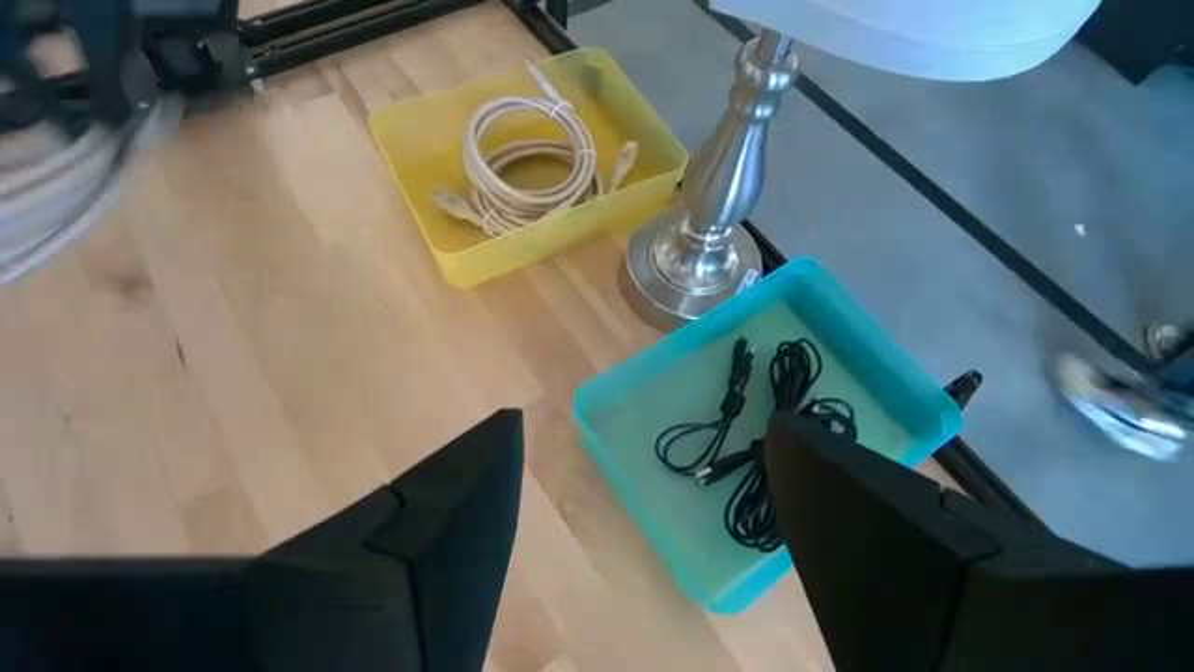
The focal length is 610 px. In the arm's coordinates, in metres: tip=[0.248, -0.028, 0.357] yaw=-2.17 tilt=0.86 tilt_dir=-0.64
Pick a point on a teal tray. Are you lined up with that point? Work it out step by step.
Teal tray: pixel (661, 391)
Where the gripper would land if it went straight down: (582, 607)
Error right in the picture ≈ 0.064 m
Error up in the picture ≈ 0.172 m
Picture right, in the arm's axes = (cos(yaw), sin(yaw)) = (cos(-2.17), sin(-2.17)) = (-0.564, -0.826)
Picture up, in the arm's axes = (-sin(yaw), cos(yaw)) = (0.826, -0.564)
Move = error right * picture right + error up * picture up = 0.064 * (-0.564, -0.826) + 0.172 * (0.826, -0.564) = (0.106, -0.150) m
Target = tip + move = (0.248, -0.028) + (0.106, -0.150) = (0.354, -0.178) m
Length of the move = sqrt(0.106^2 + (-0.150)^2) = 0.184 m
Lined up (within 0.02 m)? 0.184 >= 0.02, so no
